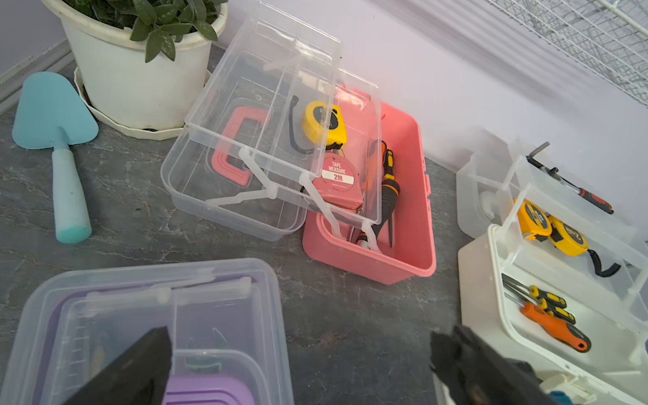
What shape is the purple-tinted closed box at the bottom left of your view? It is rectangular with rounded corners.
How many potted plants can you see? Just one
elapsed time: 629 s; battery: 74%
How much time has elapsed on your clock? 629 seconds
Tell me: the spot at pixel <397, 126> or the blue trowel at <55, 123>, which is nearer the camera? Answer in a sentence. The blue trowel at <55, 123> is the nearer one.
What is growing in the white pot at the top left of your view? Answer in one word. Plant
